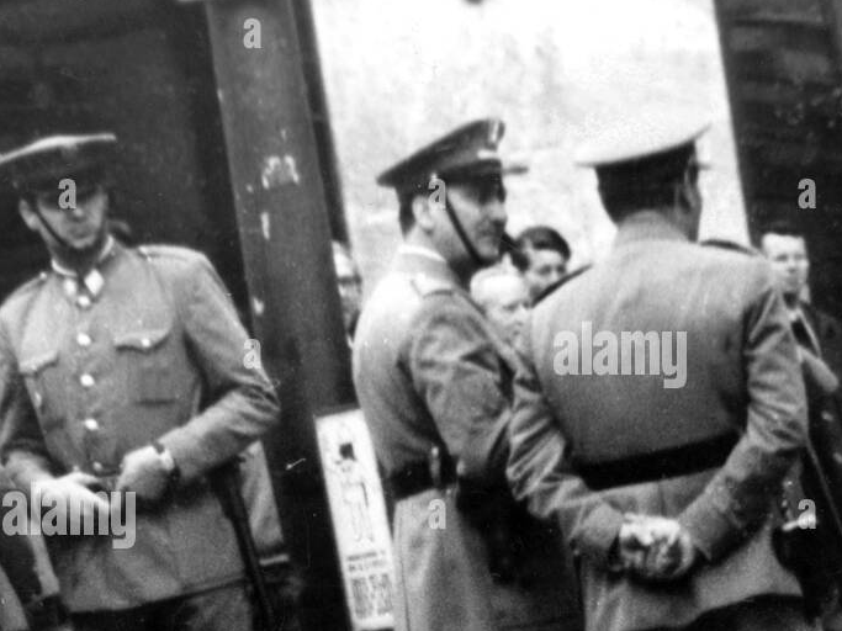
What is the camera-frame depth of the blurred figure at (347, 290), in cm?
888.3
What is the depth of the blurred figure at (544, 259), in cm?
888.3
